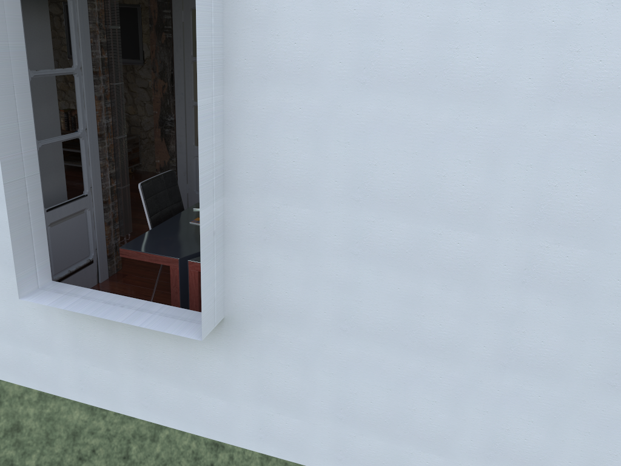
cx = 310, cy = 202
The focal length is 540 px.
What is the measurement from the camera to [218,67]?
205cm

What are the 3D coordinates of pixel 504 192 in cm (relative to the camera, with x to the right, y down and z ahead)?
(69, -4, 190)

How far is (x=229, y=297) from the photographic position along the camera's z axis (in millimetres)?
2384

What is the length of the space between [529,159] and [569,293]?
0.52 metres

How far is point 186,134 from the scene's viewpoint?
18.1ft

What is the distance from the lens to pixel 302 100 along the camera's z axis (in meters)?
2.03

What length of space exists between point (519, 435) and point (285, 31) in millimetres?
1825

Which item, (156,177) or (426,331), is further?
(156,177)

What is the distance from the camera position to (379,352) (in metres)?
2.24

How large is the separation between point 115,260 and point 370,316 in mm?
2751

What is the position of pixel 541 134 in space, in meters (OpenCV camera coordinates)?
(0.78, -0.23, 1.81)

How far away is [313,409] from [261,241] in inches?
32.2

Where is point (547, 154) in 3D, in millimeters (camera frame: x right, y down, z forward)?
(805, -164, 1820)

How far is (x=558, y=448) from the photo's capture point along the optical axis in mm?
2115

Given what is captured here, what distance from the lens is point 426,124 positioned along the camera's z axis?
1.91 meters

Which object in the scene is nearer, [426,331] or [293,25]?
[293,25]

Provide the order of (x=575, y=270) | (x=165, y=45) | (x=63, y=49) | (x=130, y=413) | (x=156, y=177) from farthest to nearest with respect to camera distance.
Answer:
(x=63, y=49)
(x=165, y=45)
(x=156, y=177)
(x=130, y=413)
(x=575, y=270)

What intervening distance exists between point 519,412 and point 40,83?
360 centimetres

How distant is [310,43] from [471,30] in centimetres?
56

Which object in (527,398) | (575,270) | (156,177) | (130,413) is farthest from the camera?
(156,177)

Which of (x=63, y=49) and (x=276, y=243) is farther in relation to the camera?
(x=63, y=49)

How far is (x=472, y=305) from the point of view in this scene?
6.74 ft

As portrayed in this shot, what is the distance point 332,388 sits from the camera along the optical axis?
236cm
